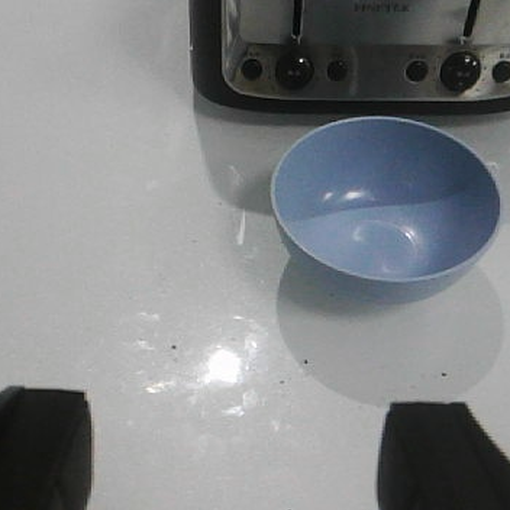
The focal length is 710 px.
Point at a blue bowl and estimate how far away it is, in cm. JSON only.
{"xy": [387, 209], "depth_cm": 47.9}
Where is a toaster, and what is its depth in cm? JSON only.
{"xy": [384, 32], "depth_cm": 48.6}
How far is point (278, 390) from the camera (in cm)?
40.3
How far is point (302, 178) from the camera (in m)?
0.461
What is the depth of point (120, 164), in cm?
52.0
